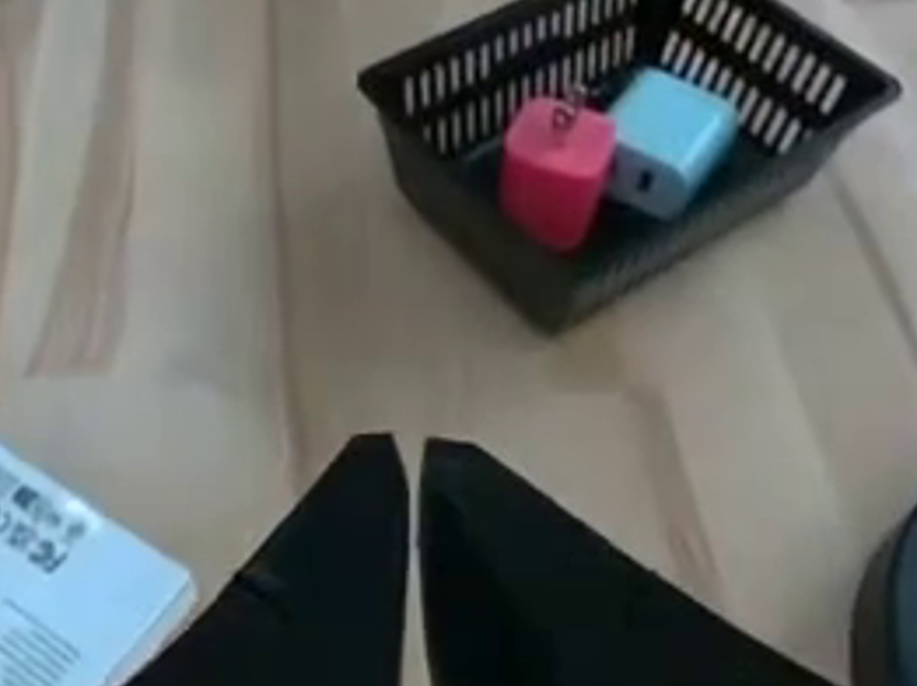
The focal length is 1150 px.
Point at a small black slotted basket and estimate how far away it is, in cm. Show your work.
Pixel: (659, 8)
Edges: (429, 221), (782, 7)
Apparent size = √((782 − 429)² + (221 − 7)²) = 413 px
Actual size ≈ 15.6 cm
Depth = focal length × actual size / apparent size = 1150 × 15.6 / 413 = 43.4 cm
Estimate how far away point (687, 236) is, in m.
0.380
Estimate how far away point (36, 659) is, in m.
0.292
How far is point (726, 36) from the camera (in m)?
0.438
